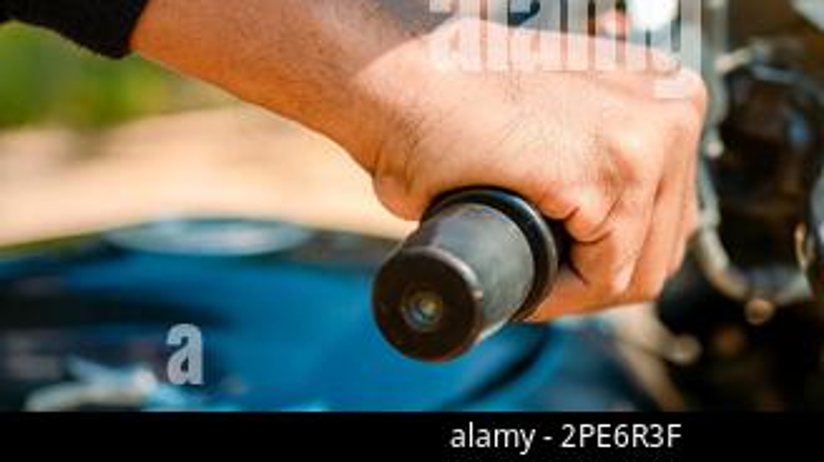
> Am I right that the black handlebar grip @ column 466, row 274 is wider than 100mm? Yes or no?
no
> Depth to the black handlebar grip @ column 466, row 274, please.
723mm
